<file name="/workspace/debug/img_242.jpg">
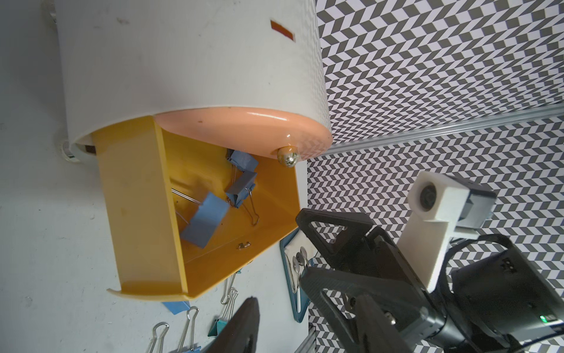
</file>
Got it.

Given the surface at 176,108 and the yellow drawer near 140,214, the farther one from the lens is the yellow drawer near 140,214.
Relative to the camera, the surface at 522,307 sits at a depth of 0.149 m.
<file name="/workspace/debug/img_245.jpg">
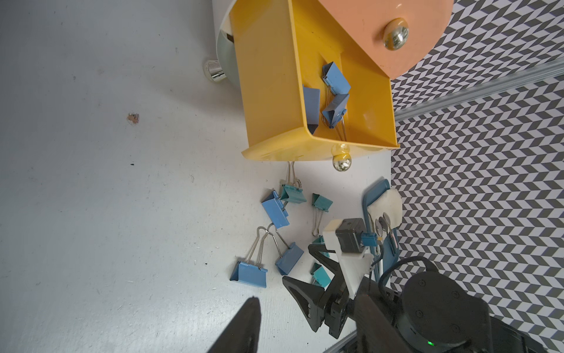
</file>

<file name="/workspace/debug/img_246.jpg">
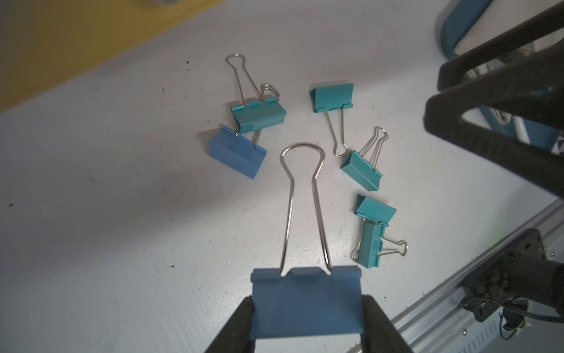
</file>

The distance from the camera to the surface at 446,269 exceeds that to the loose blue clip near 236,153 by 0.106 m.
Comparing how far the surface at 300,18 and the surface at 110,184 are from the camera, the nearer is the surface at 110,184.
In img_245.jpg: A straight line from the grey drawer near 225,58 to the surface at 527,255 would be 0.905 m long.
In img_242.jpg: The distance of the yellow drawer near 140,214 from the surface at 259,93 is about 0.113 m.
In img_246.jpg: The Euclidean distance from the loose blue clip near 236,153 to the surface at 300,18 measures 0.179 m.
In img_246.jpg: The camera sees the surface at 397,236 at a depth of 0.276 m.
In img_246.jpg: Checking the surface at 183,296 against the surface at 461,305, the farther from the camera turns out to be the surface at 461,305.
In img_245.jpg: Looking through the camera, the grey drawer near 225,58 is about 0.203 m away.
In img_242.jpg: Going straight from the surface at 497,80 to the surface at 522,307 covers 0.694 m.
